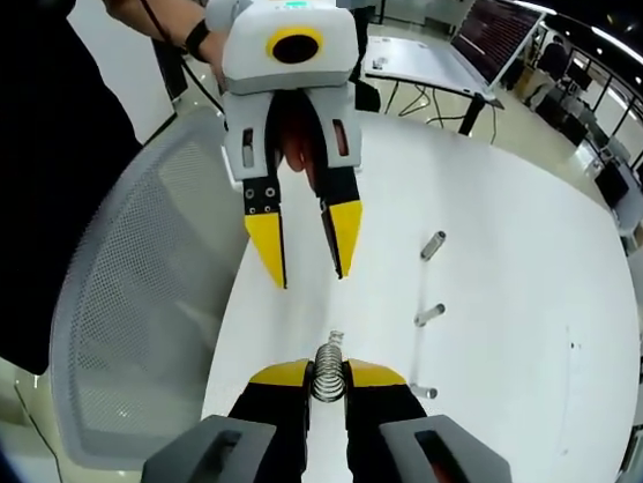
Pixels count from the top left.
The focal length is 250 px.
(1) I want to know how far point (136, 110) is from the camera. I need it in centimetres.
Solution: 136.2
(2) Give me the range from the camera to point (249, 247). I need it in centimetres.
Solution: 32.1
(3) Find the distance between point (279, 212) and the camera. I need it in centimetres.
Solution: 13.7
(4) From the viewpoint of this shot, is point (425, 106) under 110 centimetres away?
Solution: nope
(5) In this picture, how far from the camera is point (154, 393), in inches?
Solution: 8.0
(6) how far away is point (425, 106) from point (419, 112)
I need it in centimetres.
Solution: 17.0
